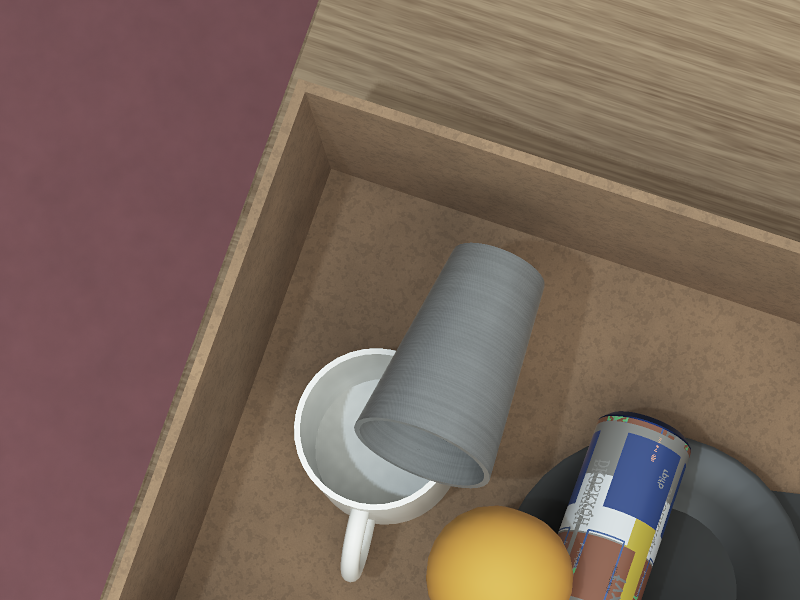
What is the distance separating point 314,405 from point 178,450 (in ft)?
0.388

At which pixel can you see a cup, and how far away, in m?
(456,370), 1.103 m

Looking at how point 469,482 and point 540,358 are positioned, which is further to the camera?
point 540,358

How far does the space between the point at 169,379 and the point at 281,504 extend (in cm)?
89.7

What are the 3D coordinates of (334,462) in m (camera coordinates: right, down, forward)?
(-0.037, 0.092, 1.258)

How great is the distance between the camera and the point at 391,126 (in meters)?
1.137

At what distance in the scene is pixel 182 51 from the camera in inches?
86.58

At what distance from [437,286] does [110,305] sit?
1060mm

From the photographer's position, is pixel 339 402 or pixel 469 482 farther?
pixel 339 402

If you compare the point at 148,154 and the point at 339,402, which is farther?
the point at 148,154

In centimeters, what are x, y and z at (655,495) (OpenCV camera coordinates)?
(13.5, 10.3, 117.5)

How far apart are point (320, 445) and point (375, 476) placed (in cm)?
3.6

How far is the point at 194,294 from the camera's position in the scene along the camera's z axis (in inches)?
84.85

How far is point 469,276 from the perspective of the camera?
113.1 cm

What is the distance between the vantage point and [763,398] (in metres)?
1.257

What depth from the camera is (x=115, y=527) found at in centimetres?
211.9

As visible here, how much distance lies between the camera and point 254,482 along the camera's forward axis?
1262 millimetres

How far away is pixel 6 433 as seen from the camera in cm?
214.0
